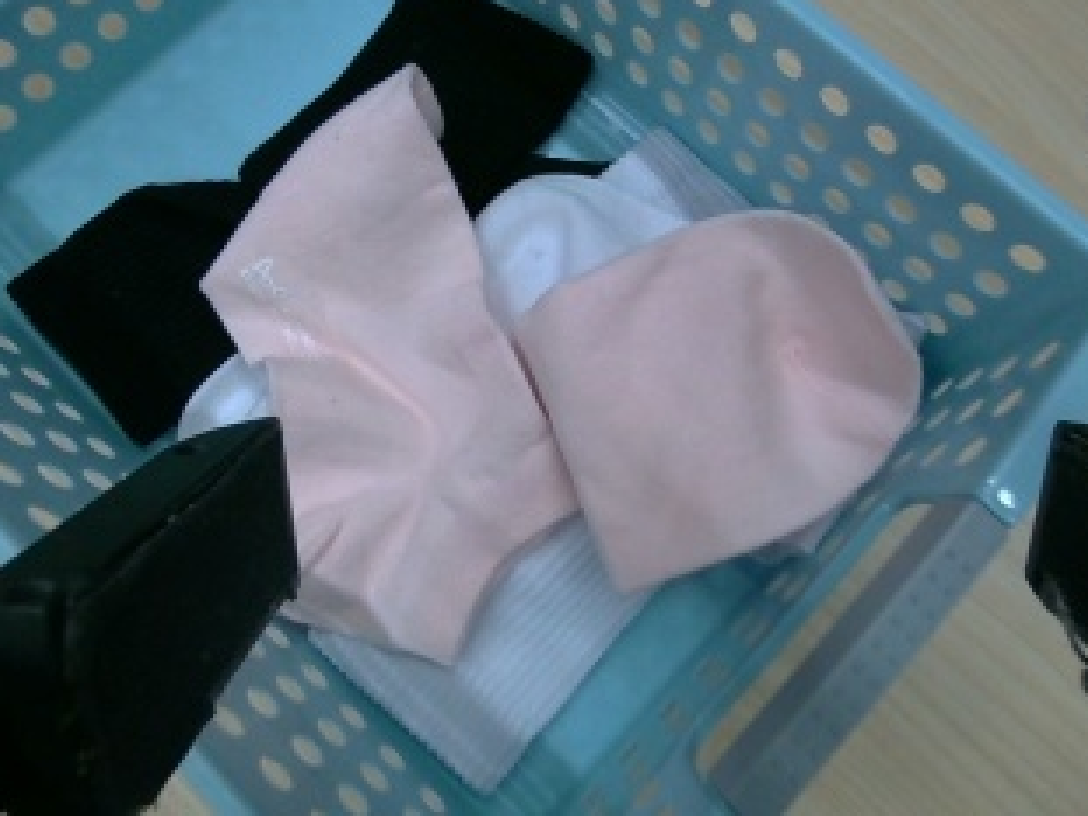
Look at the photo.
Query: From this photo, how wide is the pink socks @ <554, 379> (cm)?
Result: about 9 centimeters
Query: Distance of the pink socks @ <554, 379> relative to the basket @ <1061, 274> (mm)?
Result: about 125 millimeters
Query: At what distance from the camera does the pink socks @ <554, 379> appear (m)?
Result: about 0.20 meters
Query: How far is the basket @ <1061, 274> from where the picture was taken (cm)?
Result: about 18 centimeters
